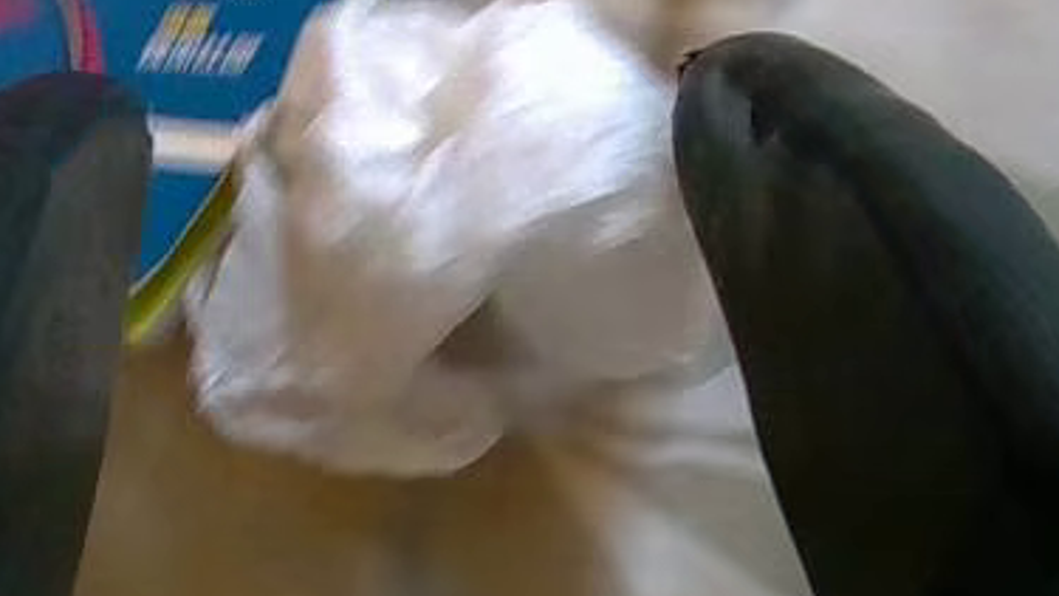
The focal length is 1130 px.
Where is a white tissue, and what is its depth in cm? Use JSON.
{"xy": [458, 249], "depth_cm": 10.4}
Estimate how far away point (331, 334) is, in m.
0.112
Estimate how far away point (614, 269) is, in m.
0.114
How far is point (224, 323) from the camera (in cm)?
11.8
